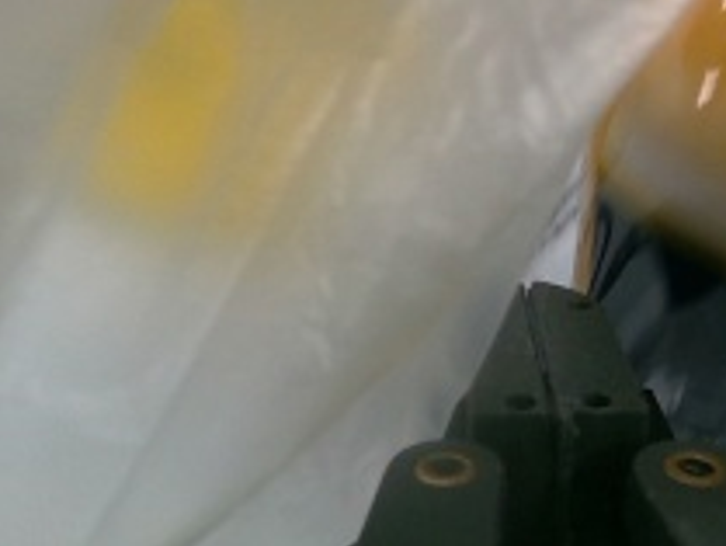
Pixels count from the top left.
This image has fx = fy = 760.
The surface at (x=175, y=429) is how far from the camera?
21.5 cm.

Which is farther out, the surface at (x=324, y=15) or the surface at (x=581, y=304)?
The surface at (x=324, y=15).

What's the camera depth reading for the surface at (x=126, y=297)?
23.7 cm.

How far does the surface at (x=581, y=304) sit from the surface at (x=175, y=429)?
13.6 cm.

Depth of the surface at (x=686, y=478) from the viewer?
6.7 cm.

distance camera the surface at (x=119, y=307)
23.5 cm.

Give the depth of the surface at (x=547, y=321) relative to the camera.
10.4 cm.

